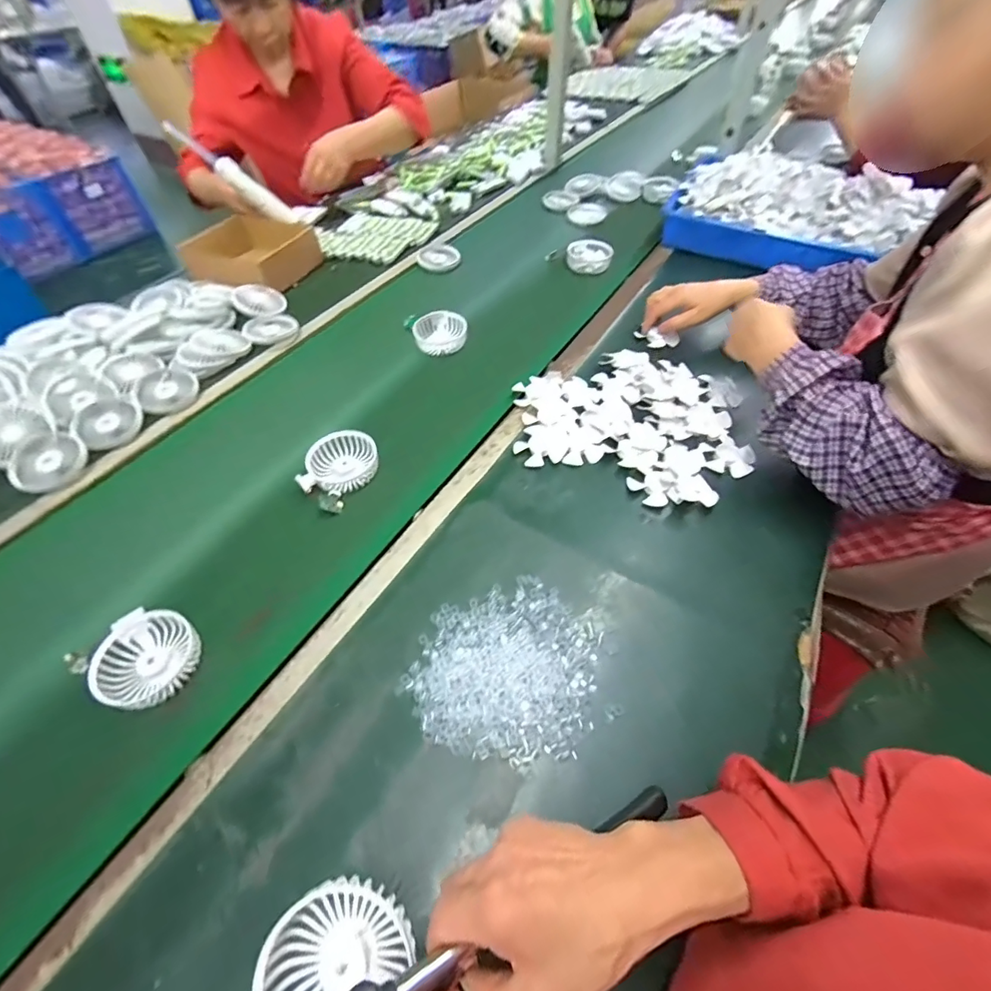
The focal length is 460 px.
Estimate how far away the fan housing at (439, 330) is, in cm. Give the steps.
Opposite edges: (410, 331), (468, 331)
Actual span ≈ 9.9 cm
Apparent span = 468 − 410 = 58 px
Depth = focal length × actual span / apparent span = 460 × 9.9 / 58 = 78.5 cm
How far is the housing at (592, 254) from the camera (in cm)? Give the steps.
Opposite edges: (564, 257), (613, 257)
Actual span ≈ 9.9 cm
Apparent span = 613 − 564 = 49 px
Depth = focal length × actual span / apparent span = 460 × 9.9 / 49 = 92.9 cm
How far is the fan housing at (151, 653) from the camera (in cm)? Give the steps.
Opposite edges: (89, 659), (201, 659)
Actual span ≈ 11.1 cm
Apparent span = 201 − 89 = 112 px
Depth = focal length × actual span / apparent span = 460 × 11.1 / 112 = 45.6 cm
